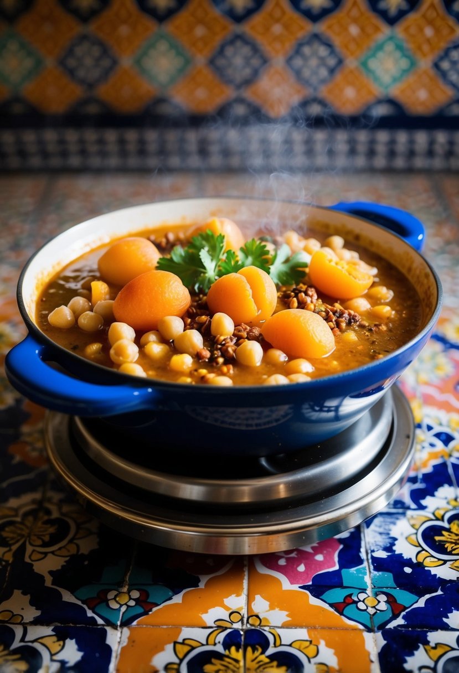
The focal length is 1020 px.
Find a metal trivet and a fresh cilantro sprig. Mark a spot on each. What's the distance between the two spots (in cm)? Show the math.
Metal trivet: pixel (244, 491), depth ~ 54.3 cm
Fresh cilantro sprig: pixel (222, 263), depth ~ 59.3 cm
Offset across the image ~ 12.6 cm
Depth offset = 59.3 - 54.3 = 5.0 cm
Distance = sqrt(offset across the image**2 + depth offset**2) = sqrt(12.6**2 + 5.0**2) = 13.6 cm
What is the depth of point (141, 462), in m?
0.558
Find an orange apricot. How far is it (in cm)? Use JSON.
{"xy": [150, 299], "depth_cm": 56.0}
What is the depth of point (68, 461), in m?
0.585
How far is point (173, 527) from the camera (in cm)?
53.5
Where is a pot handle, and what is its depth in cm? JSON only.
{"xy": [68, 386], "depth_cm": 49.6}
